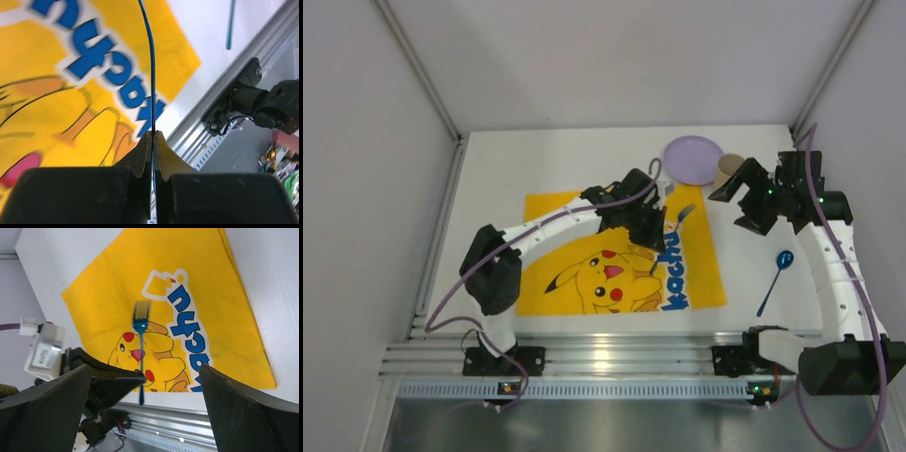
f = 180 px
> teleop check: sideways distance from claw to the blue fork at (141, 329)?
7 millimeters left
